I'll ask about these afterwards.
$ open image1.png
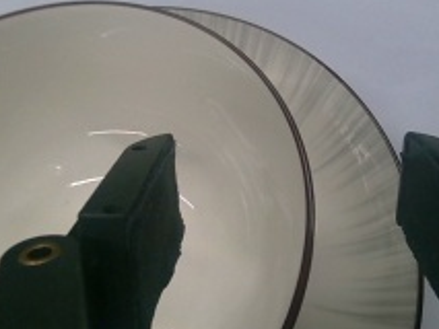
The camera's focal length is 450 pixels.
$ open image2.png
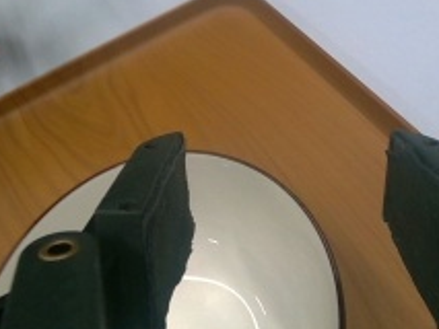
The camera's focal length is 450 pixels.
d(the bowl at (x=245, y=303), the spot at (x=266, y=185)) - 2 in
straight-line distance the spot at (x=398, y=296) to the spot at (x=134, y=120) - 7 in
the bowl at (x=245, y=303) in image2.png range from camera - 7 in
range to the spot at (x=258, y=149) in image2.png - 9 in
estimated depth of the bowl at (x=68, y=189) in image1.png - 7 in
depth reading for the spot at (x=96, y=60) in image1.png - 7 in
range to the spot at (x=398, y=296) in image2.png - 7 in
